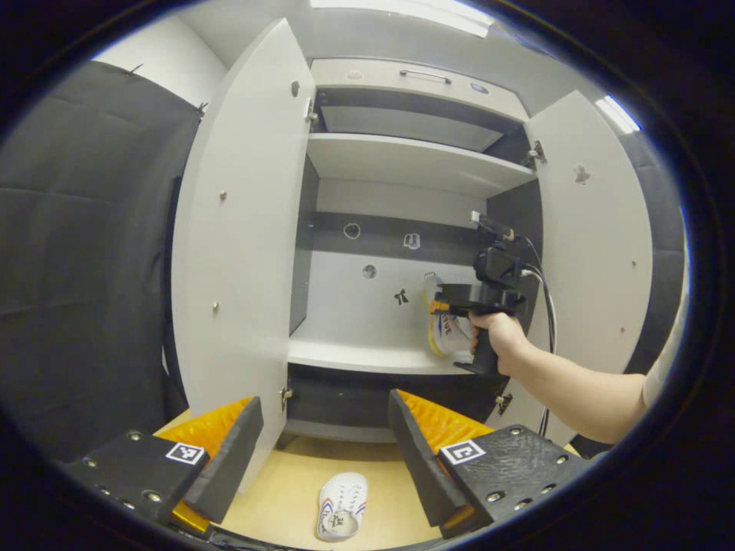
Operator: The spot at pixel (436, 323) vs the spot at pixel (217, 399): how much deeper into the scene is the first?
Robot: Roughly 28.5 centimeters
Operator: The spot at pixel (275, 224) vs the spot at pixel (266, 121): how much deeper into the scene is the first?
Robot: Roughly 8.5 centimeters
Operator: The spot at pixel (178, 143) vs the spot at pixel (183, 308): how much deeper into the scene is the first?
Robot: Roughly 46.2 centimeters
